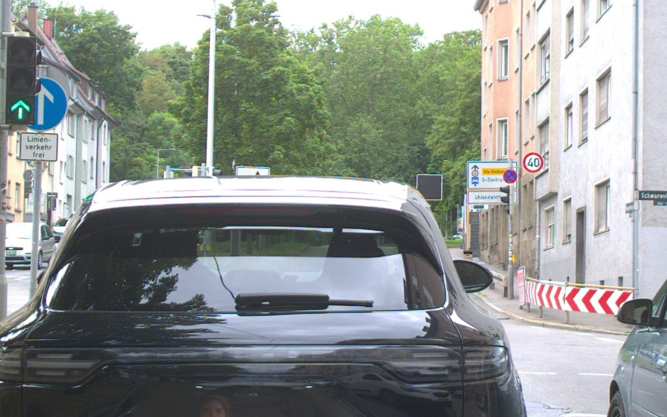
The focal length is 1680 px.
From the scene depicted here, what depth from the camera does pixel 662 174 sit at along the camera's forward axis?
3612 cm

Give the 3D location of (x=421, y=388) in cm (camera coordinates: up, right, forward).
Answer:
(-57, 28, 533)

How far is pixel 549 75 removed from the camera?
5401 centimetres

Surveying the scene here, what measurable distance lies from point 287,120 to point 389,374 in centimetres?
5623

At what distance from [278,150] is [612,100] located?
23253 millimetres

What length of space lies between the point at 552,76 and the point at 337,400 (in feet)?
163

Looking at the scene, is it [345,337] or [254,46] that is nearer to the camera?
[345,337]

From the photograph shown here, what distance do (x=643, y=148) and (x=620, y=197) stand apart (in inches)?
146

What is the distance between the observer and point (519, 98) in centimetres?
6465

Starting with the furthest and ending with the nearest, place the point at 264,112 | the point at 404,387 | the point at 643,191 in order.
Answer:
the point at 264,112 > the point at 643,191 > the point at 404,387

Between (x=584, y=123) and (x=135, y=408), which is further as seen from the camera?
(x=584, y=123)

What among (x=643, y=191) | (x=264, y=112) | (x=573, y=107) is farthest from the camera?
(x=264, y=112)

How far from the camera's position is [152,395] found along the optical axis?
17.0 feet

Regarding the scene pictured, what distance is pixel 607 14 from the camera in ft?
144

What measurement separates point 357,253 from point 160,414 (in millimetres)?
826

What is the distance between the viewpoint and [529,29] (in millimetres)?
63242

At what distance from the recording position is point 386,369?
5.24 metres

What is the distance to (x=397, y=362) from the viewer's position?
17.6 ft

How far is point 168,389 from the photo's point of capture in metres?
5.31

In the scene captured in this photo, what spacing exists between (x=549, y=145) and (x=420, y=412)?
49.2 m

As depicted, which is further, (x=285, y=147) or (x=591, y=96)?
(x=285, y=147)

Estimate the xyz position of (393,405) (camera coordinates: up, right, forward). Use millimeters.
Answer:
(-614, 188, 5260)

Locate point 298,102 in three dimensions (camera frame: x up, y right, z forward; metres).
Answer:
(4.00, -1.32, 64.29)
